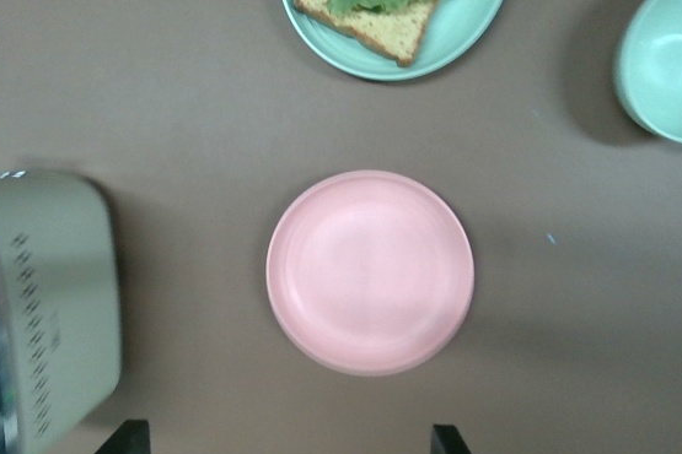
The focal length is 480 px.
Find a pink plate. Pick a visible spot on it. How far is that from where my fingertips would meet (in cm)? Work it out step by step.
Where the fingertips would meet: at (291, 450), depth ≈ 16.4 cm
Pink plate: at (370, 271), depth ≈ 48.1 cm
Ahead = object depth − fingertip depth = 48.1 − 16.4 = 31.7 cm
Right of the fingertips ≈ 6.0 cm
Down from the fingertips ≈ -6.1 cm
Distance = √(ahead² + right² + down²) = √(31.7² + 6.0² + (-6.1)²) = 32.8 cm
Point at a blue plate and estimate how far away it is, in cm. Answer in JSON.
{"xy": [466, 12], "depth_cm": 41.3}
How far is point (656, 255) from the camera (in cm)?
45.0
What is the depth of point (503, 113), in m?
0.44
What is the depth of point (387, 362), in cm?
48.9
